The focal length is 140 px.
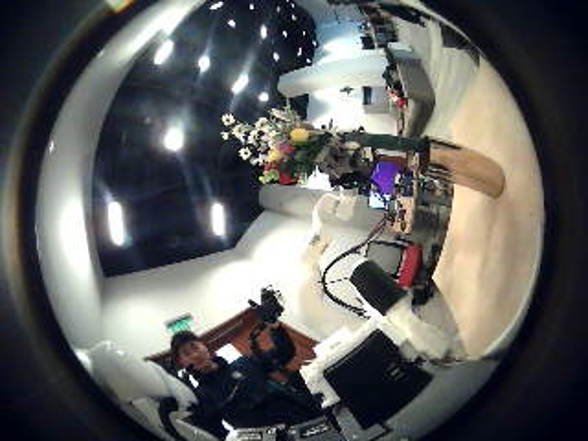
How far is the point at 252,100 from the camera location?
2613mm

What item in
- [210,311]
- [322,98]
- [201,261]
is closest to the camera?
[210,311]

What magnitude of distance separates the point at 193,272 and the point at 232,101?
132.27 inches

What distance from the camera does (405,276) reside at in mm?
1213

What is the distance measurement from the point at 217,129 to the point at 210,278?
2684 millimetres

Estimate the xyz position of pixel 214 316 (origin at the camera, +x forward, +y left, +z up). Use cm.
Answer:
(124.6, 86.4, -114.4)

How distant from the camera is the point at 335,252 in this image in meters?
2.12

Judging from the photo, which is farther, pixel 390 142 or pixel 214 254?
pixel 214 254

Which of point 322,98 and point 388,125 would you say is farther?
point 322,98

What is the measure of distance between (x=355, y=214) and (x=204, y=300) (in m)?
2.58

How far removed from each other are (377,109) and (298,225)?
3.78 meters

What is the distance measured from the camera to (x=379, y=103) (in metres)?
2.49

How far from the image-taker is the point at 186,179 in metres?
2.00

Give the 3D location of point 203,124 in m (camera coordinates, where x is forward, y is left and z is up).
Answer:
(1.940, 1.555, 1.670)

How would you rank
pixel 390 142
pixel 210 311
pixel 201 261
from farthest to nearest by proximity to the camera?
pixel 201 261, pixel 210 311, pixel 390 142

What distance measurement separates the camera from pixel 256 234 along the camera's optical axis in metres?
3.21

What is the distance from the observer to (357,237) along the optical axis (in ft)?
7.05

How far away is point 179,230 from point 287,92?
4.41 m

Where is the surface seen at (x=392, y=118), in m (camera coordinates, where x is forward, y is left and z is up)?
(2.731, -2.830, 2.718)

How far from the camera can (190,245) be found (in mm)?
2262

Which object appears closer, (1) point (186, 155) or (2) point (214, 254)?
(1) point (186, 155)

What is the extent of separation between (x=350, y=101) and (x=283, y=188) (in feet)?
11.46

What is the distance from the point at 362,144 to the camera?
0.30m
